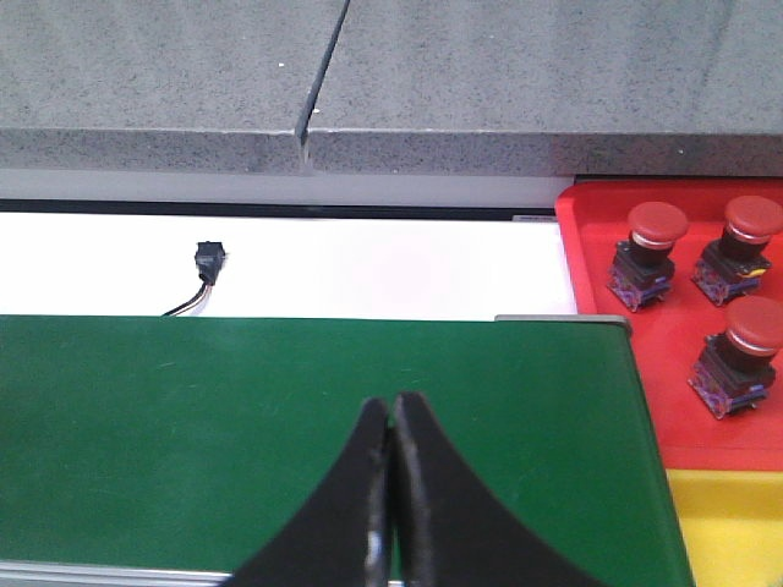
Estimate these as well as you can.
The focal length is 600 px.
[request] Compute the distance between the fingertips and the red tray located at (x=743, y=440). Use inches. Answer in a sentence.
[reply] The Euclidean distance from the gripper fingertips to the red tray located at (x=743, y=440) is 13 in.
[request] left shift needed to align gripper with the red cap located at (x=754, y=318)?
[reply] nope
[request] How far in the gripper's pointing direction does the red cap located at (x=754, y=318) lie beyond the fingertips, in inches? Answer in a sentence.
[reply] To be level with the red cap located at (x=754, y=318), the gripper must still advance 9 in.
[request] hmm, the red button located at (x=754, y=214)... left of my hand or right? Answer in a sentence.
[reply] Relative to the end effector, the red button located at (x=754, y=214) falls on the right.
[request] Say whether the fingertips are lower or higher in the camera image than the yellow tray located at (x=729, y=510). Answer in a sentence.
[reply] In the camera image, the fingertips appear higher than the yellow tray located at (x=729, y=510).
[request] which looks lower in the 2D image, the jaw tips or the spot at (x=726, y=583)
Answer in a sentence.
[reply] The spot at (x=726, y=583) is lower in the 2D image.
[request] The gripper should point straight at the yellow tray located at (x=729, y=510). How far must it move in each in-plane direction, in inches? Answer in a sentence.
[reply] The lateral and vertical move bringing the gripper in line with the yellow tray located at (x=729, y=510) is 7 in right and 7 in down.
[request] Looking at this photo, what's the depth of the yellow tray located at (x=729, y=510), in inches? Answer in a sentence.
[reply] Measured from the camera, the yellow tray located at (x=729, y=510) is 13 in away.
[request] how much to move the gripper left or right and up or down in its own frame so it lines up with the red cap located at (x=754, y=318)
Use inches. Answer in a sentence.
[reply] The sideways and vertical offset from the gripper's axis to the red cap located at (x=754, y=318) is 8 in right and 3 in down.
